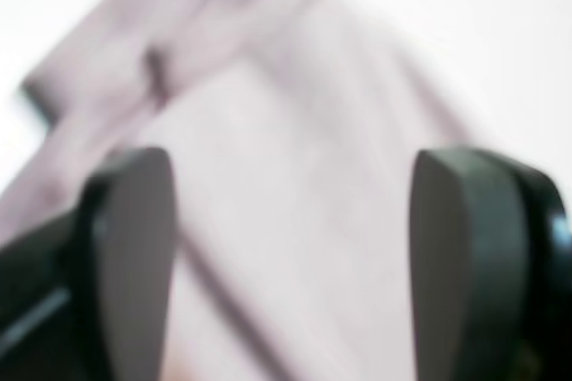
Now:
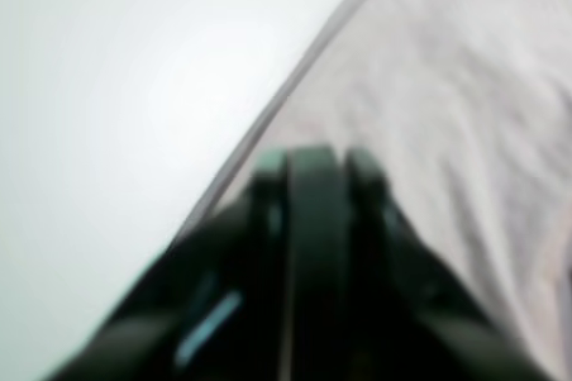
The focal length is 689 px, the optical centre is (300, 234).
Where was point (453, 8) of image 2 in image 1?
hidden
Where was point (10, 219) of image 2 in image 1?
out of view
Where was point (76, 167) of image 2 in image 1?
out of view
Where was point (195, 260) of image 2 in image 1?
on the gripper
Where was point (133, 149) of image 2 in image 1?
out of view
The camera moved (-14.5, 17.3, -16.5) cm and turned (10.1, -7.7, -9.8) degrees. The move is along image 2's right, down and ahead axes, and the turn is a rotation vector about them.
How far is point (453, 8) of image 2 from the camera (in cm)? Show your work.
Match in image 1: hidden, so can't triangulate
Depth by eye ~ 37.0 cm
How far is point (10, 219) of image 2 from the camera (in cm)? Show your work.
Match in image 1: out of view, so can't triangulate
Depth by eye ~ 24.6 cm
